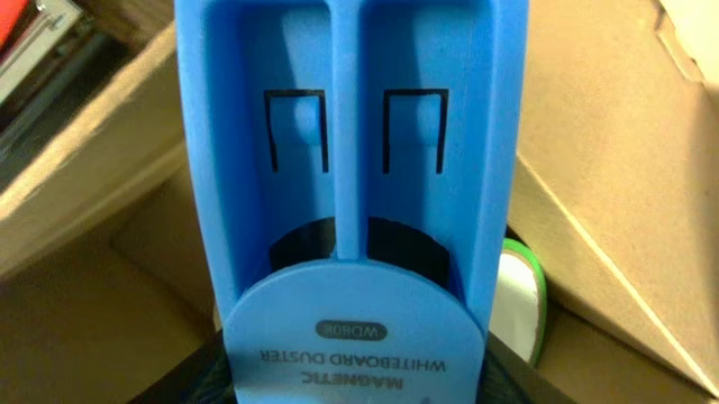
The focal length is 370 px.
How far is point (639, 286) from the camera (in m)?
0.113
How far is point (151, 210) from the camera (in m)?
0.174
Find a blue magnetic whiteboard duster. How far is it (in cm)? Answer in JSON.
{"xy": [353, 94], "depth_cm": 5.7}
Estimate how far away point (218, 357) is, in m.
0.071
